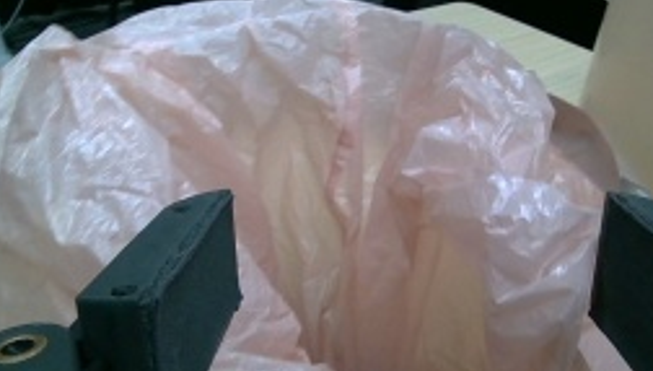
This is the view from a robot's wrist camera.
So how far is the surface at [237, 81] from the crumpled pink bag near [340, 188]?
0.055m.
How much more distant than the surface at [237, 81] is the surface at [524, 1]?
1.343m.
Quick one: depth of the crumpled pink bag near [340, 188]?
0.218m.
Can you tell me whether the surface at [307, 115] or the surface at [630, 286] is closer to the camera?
The surface at [630, 286].
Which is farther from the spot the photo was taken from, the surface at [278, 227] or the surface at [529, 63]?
The surface at [529, 63].
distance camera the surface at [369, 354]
0.223m.
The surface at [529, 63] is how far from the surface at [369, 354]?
0.506m.
